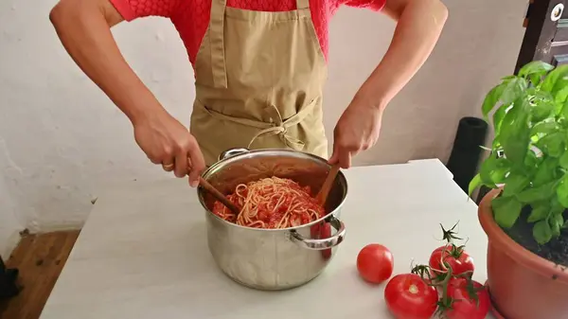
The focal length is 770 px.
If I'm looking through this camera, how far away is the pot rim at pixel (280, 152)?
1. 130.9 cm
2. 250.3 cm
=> 1
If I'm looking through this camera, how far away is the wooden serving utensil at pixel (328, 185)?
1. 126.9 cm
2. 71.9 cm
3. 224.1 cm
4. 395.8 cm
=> 1
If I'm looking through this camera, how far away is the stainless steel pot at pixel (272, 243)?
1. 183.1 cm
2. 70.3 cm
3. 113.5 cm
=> 3
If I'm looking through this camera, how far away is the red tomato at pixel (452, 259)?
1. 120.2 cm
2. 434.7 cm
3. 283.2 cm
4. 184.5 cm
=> 1
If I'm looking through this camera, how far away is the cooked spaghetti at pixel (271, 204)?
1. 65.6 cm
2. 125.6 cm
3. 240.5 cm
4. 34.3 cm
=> 2
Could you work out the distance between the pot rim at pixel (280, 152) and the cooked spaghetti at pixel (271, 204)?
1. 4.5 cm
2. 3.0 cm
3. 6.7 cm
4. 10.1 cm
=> 4
